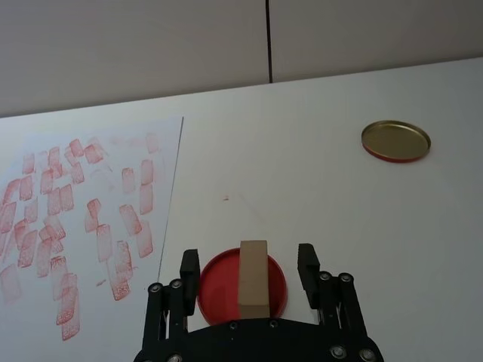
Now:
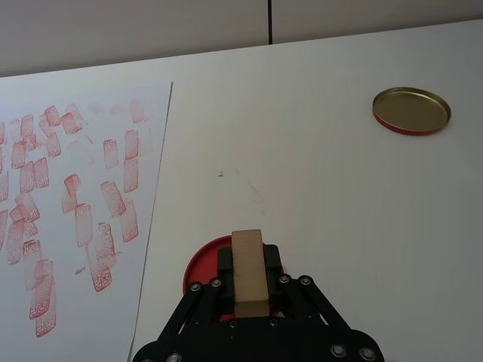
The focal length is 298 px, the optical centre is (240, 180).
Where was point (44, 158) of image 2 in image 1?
[69, 185]
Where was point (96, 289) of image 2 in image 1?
[116, 299]
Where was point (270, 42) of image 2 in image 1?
[271, 81]
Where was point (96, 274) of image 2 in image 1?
[116, 286]
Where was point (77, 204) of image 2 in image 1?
[98, 224]
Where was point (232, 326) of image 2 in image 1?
on the gripper
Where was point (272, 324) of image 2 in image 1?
on the gripper
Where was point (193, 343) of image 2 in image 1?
on the gripper
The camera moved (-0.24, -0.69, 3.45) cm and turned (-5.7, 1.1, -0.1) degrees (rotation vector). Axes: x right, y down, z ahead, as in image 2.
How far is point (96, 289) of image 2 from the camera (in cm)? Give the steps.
In image 1: (116, 299)
Lens distortion: small
With the camera's turn undone = (116, 299) rotated by (5.7, -1.1, 0.1) degrees = (113, 266)
Parallax in y = 266 - 289 = -23 px
Pixels from centre = 266 - 180 = 86 px
Depth = (focal length * move down - pixels from centre * move ahead) / parallax = (298 * (-0.69) - 86 * 3.45) / (-23) = (-205.62 - 296.7) / (-23) = -502.32 / (-23) = 21.8 cm
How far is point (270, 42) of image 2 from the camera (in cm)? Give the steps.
In image 1: (271, 81)
Lens distortion: small
With the camera's turn undone = (271, 81) rotated by (5.7, -1.1, 0.1) degrees = (267, 47)
Parallax in y = 47 - 42 = 5 px, too small to triangulate
Estimated depth ~ 41.5 cm
